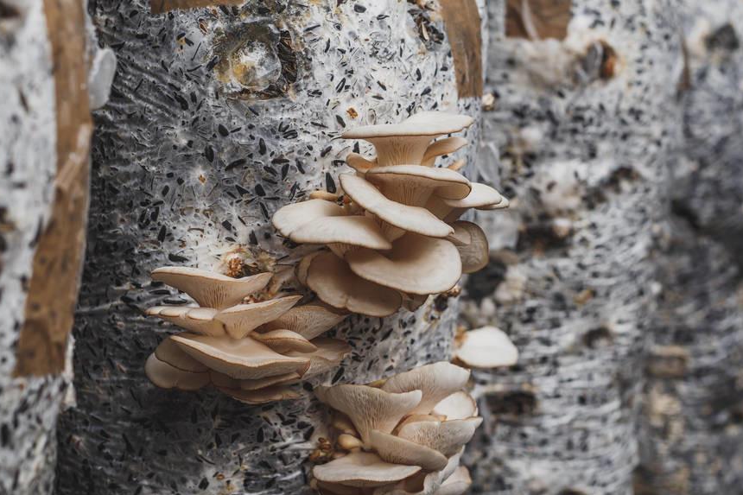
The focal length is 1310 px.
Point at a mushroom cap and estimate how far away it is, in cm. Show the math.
Position in the image: (239, 357)
Edges: (172, 339), (306, 369)
Span in pixels = sqrt((306 - 172)^2 + (369 - 339)^2) = 137 px
Physical span: about 6.8 cm
Depth = focal length * physical span / span in pixels = 1310 * 6.8 / 137 = 65.0 cm
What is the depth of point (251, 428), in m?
0.736
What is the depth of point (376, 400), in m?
0.702
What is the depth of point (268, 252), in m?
0.719
